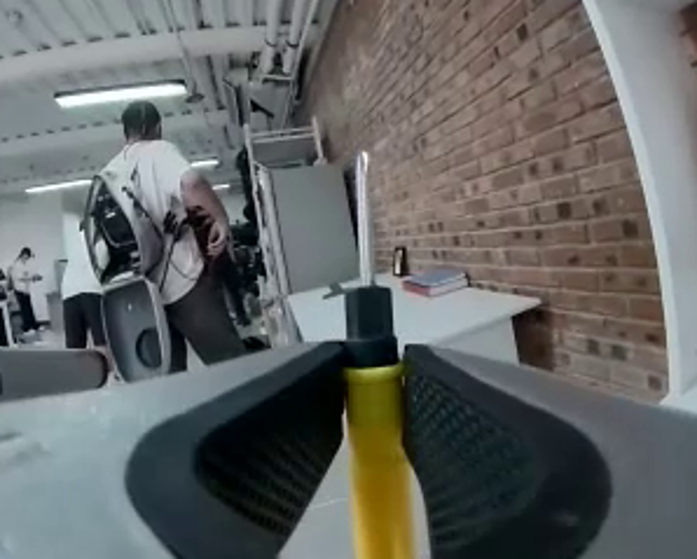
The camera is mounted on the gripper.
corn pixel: not in this picture
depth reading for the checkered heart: no checkered heart in this image
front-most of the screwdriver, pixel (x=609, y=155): the screwdriver
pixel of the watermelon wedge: no watermelon wedge visible
